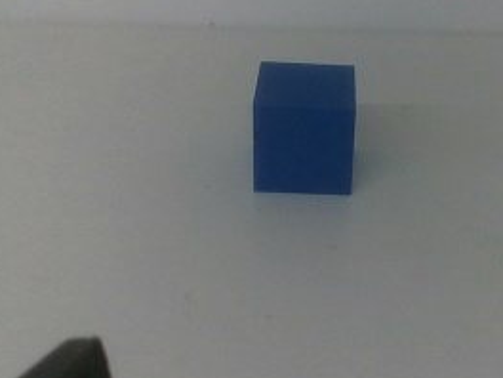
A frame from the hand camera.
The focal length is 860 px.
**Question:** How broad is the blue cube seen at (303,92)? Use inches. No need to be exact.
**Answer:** 2 in

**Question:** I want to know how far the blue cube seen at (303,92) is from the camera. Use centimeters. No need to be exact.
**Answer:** 42 cm

